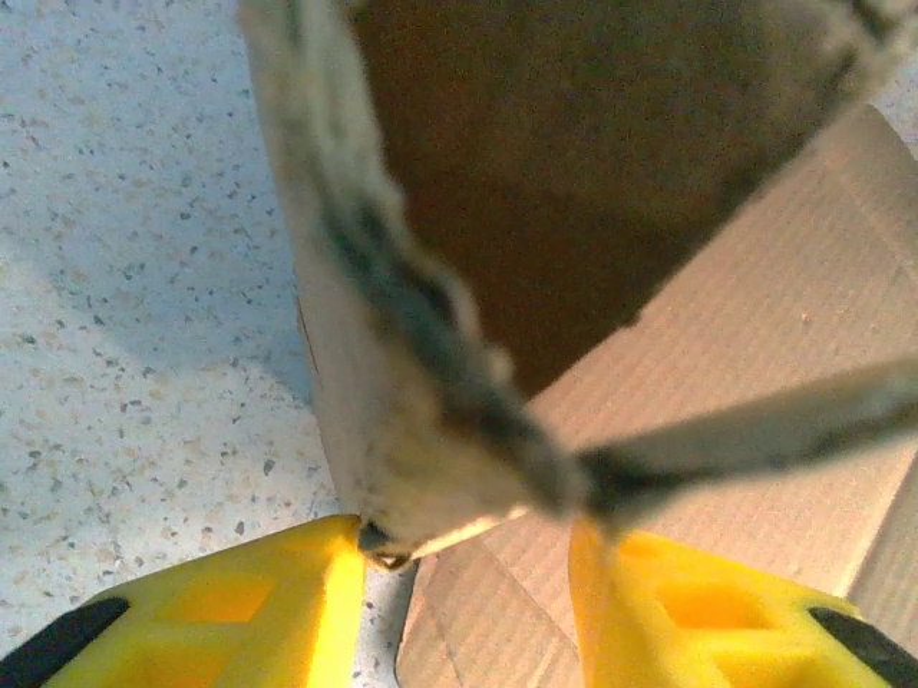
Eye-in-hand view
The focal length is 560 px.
Operator: From this vantage point, how far off is the cardboard seen at column 801, row 293? Report lengths in cm. Number only.
Robot: 26.4
